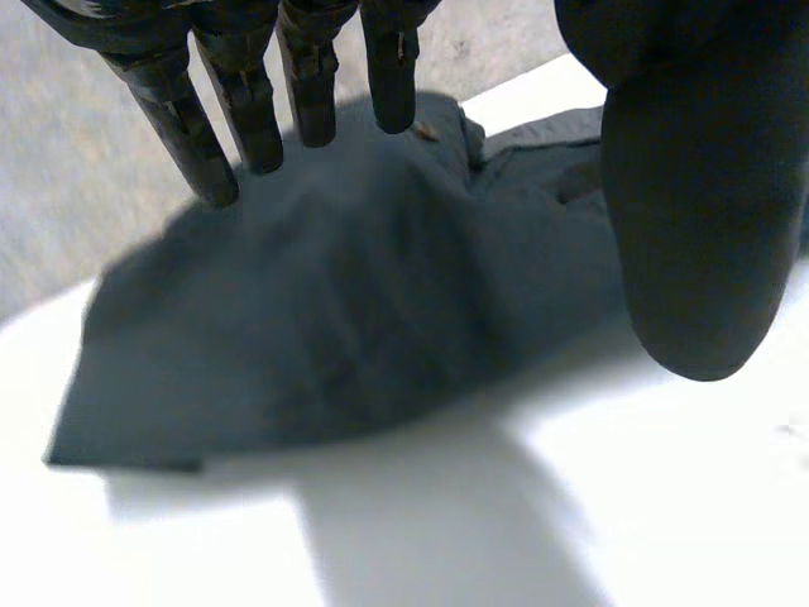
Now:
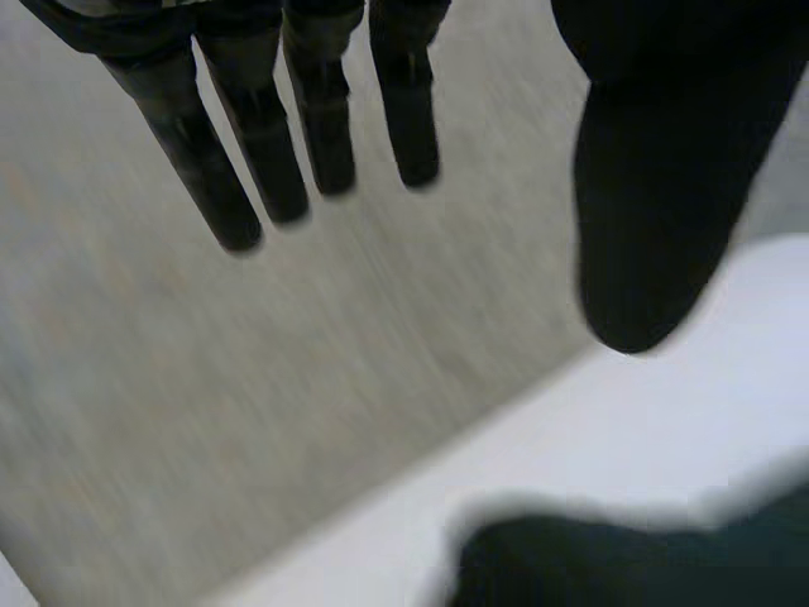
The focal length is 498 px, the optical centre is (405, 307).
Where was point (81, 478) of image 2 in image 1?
out of view
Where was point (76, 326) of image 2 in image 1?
out of view
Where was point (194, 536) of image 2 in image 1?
[60, 214]
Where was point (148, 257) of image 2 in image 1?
out of view
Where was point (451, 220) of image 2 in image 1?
out of view
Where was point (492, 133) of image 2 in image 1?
out of view
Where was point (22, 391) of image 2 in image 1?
out of view
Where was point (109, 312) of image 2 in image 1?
out of view
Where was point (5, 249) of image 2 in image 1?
out of view
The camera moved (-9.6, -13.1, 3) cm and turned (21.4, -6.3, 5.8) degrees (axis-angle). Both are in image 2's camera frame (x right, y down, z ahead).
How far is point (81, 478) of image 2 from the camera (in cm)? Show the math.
In image 1: out of view, so can't triangulate
Estimated depth ≈ 61.1 cm
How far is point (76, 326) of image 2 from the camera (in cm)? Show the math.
In image 1: out of view, so can't triangulate
Estimated depth ≈ 60.6 cm
